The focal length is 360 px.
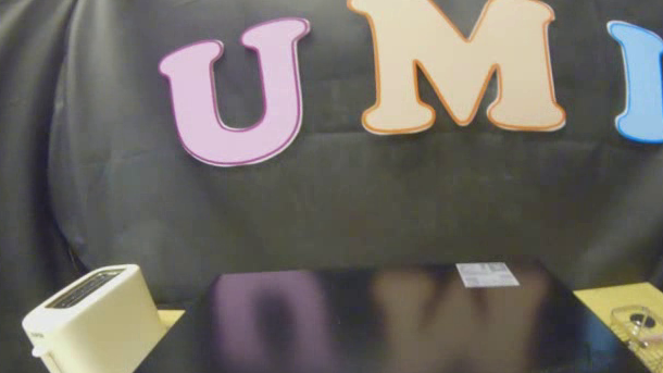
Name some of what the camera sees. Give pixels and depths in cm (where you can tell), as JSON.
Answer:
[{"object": "small clear container", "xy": [643, 333]}, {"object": "white toaster", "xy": [94, 327], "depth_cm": 36.0}, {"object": "toaster oven", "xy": [377, 349], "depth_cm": 18.2}]

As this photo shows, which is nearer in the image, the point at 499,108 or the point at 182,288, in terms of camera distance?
the point at 499,108

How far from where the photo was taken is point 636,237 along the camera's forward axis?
0.526 meters

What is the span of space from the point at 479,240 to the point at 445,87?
0.306 m

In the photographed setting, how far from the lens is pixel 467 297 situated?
233mm

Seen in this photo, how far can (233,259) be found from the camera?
652mm

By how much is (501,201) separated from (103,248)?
830 millimetres

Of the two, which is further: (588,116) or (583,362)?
(588,116)

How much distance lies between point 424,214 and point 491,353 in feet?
1.408

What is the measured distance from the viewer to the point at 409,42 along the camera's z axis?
535 mm

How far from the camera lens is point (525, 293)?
22.7cm

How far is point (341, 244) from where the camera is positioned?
61.0 centimetres

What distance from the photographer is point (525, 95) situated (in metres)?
0.521

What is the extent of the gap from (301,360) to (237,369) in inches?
1.54

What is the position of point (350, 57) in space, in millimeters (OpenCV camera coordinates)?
(24, -251, 559)

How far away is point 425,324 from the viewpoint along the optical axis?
0.203m

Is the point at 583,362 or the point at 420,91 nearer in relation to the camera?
the point at 583,362

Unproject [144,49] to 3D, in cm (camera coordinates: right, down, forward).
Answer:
(-39.4, -36.3, 62.6)
